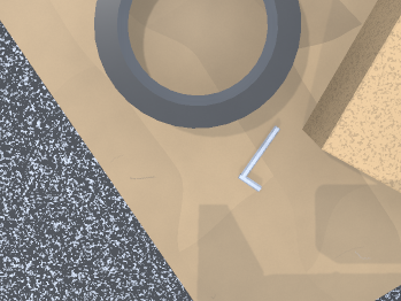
[request] Estimate the camera's range to the hex key at <256, 159>. In centimetres, please. Digits only.
[reply] 36.7
[request] What is the true 3D distance from the hex key at <256, 159> to the spot at <17, 81> (centimetres)? Digits only.
[reply] 13.9
[request] What's the depth of the spot at <142, 60> in this frame (centimetres)? Digits only.
[reply] 36.0
[request] distance camera the spot at <244, 253>
In centimetres, please. Digits only.
[reply] 38.0
[request] Estimate how far the spot at <271, 32> lies from the spot at <244, 253> in the physical scene. In centimetres, please. Digits only.
[reply] 12.7
